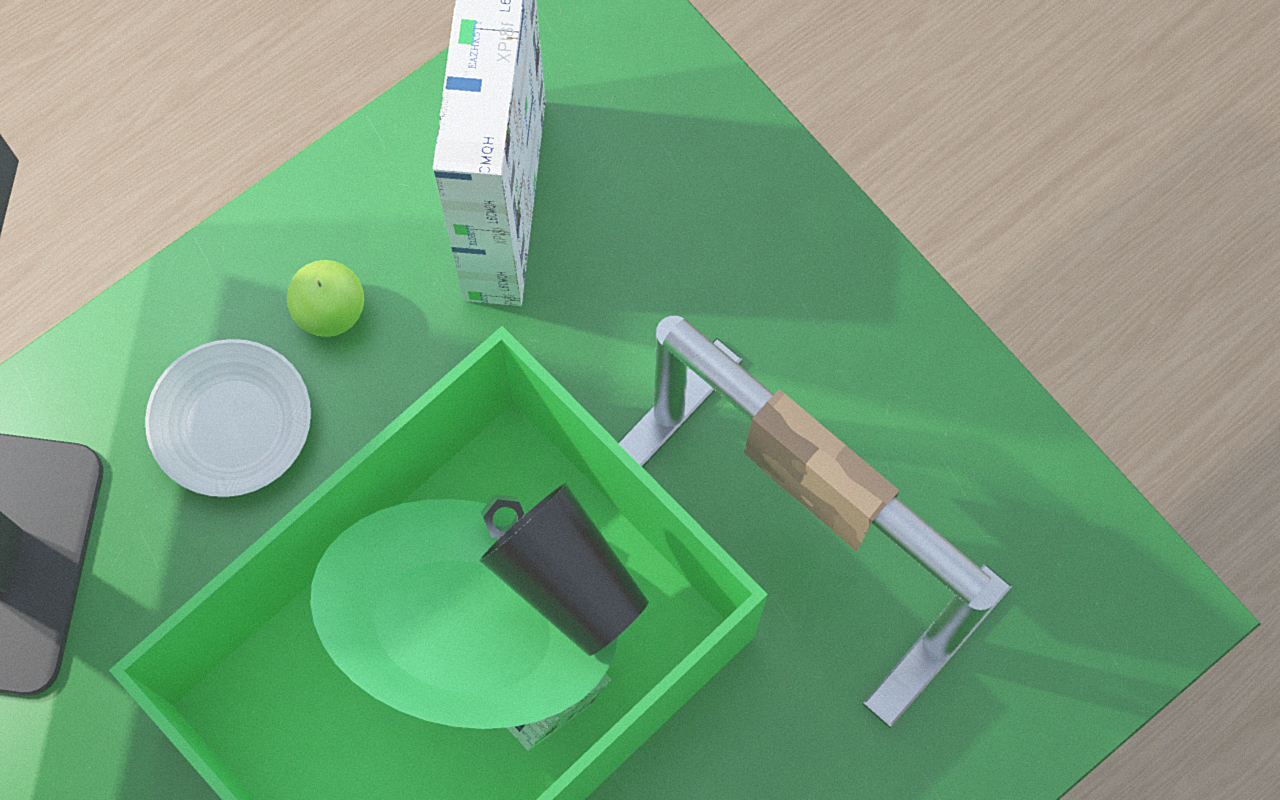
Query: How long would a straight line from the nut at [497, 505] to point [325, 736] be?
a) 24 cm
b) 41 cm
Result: a
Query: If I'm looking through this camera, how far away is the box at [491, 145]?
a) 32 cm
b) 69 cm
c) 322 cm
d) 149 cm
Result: d
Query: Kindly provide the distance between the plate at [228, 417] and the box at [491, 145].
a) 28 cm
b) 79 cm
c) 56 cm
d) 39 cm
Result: d
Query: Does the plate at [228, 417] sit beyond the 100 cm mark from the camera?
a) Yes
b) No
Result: a
